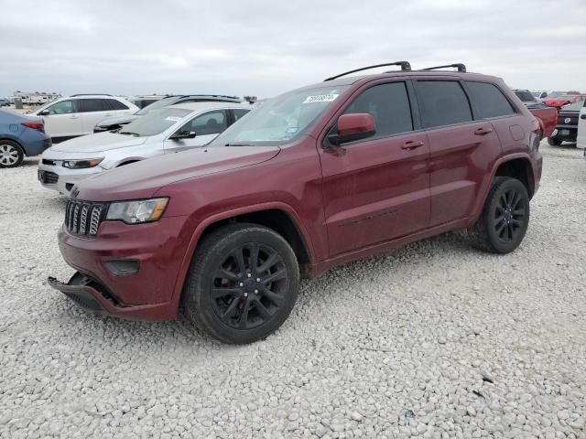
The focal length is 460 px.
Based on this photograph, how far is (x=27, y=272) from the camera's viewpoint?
4.36m

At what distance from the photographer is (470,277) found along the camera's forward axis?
405 cm

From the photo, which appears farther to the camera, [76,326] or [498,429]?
[76,326]

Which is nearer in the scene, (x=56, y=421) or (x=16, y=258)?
(x=56, y=421)

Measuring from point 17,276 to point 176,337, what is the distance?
204 cm

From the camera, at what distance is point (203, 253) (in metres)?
2.81

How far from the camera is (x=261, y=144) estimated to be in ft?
11.3

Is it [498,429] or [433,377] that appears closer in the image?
[498,429]

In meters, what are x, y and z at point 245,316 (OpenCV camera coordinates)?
(-0.30, 0.63, 2.97)

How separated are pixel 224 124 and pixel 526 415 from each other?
6.26 meters

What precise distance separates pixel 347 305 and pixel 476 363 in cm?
110

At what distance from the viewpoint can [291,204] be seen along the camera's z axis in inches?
120

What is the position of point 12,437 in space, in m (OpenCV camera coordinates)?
(-1.37, 1.07, 2.26)

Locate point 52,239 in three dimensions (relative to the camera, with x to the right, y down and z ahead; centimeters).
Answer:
(-280, 23, 540)

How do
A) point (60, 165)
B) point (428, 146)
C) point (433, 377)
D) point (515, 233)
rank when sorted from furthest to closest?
point (60, 165), point (515, 233), point (428, 146), point (433, 377)

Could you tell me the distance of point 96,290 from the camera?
9.23 ft

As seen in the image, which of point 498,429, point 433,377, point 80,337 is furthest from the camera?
point 80,337

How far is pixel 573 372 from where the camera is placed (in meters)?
2.65

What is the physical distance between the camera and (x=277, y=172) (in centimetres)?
304

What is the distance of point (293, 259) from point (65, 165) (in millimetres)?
4920

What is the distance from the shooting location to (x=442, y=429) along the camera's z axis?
226cm

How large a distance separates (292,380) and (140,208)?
4.39 ft

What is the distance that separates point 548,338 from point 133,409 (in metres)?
2.59
